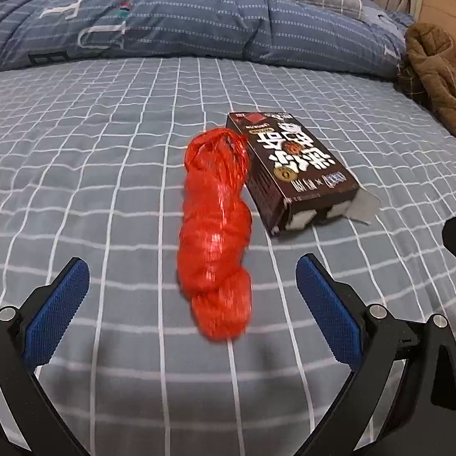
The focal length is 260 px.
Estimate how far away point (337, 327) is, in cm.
6.8
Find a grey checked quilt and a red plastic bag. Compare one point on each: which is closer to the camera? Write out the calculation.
Grey checked quilt: at (40, 167), depth ~ 28.9 cm
Red plastic bag: at (215, 229), depth ~ 17.6 cm
Compare the depths: 17.6 < 28.9
Answer: red plastic bag
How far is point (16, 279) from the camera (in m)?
0.180
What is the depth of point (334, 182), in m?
0.213
